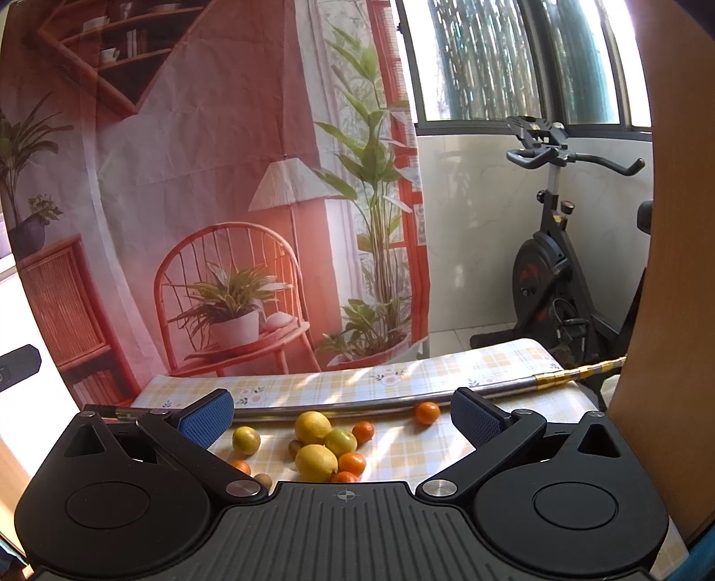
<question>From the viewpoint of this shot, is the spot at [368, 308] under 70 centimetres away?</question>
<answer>Nope.</answer>
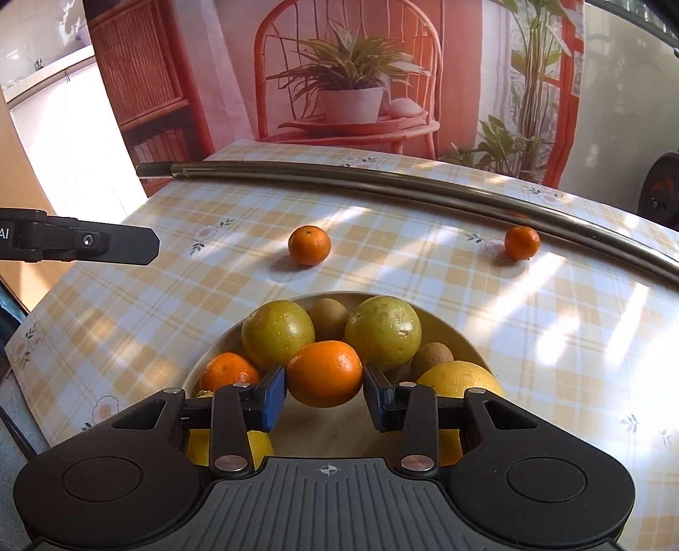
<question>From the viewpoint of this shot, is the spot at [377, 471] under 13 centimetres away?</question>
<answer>Yep.</answer>
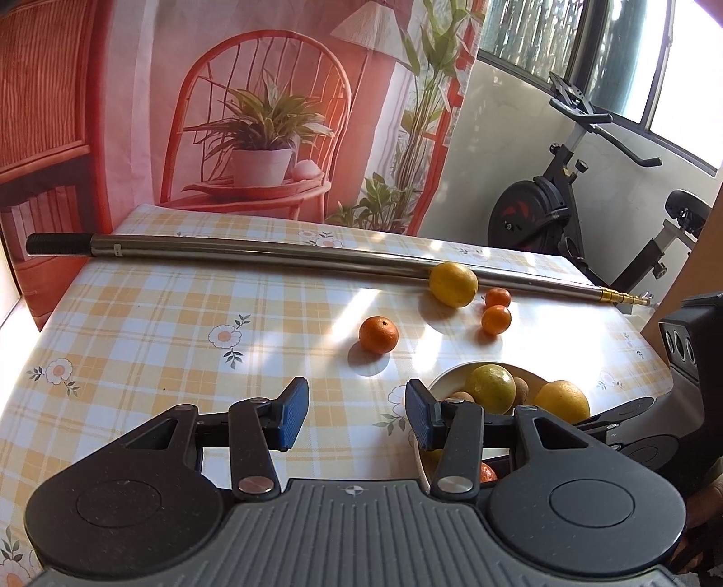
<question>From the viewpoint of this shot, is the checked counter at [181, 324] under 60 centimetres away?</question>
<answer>Yep.</answer>
